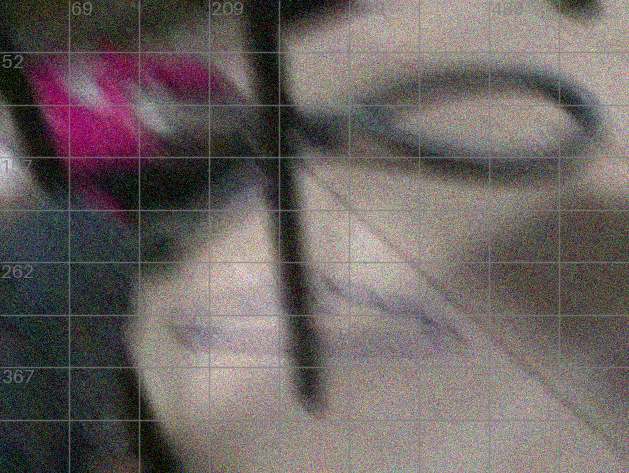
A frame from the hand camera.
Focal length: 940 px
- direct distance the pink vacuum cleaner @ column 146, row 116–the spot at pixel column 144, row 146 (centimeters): 4.2
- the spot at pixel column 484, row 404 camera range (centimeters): 104.4
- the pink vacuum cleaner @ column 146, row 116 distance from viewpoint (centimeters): 128.8
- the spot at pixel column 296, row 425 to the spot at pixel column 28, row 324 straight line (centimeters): 99.5
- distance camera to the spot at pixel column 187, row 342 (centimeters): 116.9
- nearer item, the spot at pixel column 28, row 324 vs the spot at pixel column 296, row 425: spot at pixel column 28, row 324
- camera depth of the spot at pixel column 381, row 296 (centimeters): 118.6
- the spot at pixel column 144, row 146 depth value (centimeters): 128.5
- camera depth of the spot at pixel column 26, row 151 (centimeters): 71.9
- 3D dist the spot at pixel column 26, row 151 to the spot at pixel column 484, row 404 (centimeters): 57.8
